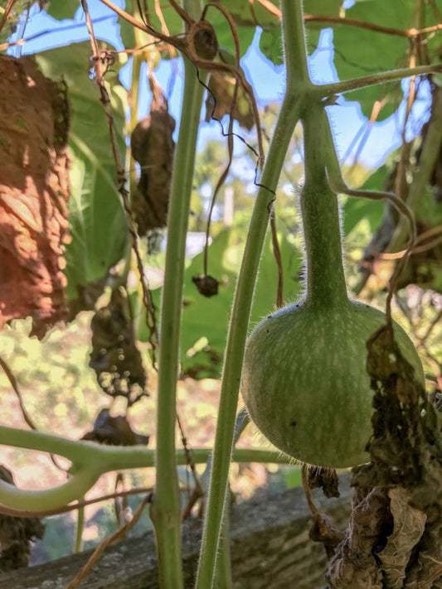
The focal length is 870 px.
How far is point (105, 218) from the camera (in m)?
0.753
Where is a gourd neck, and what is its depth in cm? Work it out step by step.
Position in the image: (321, 219)
Edge pixels: (311, 106), (327, 305)
Span in the image = √((327 - 311)² + (305 - 106)²) = 200 px
Real span ≈ 10.7 cm
Distance = focal length × real span / span in the image = 870 × 10.7 / 200 = 46.5 cm
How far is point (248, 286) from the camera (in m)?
0.468
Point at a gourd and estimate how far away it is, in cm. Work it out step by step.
Position in the image: (316, 340)
Edge pixels: (313, 462), (321, 107)
Span in the image = √((321 - 313)² + (462 - 107)²) = 355 px
Real span ≈ 18.9 cm
Distance = focal length × real span / span in the image = 870 × 18.9 / 355 = 46.3 cm
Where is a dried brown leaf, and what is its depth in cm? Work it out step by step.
Position in the image: (225, 100)
Edge pixels: (209, 78), (251, 127)
Span in the image = √((251 - 209)² + (127 - 78)²) = 65 px
Real span ≈ 5.4 cm
Distance = focal length × real span / span in the image = 870 × 5.4 / 65 = 72.3 cm
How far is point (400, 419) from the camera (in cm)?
43.4
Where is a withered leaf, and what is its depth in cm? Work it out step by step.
Position in the image: (153, 164)
Edge pixels: (145, 234), (157, 84)
Span in the image = √((157 - 145)² + (234 - 84)²) = 150 px
Real span ≈ 11.4 cm
Distance = focal length × real span / span in the image = 870 × 11.4 / 150 = 66.1 cm
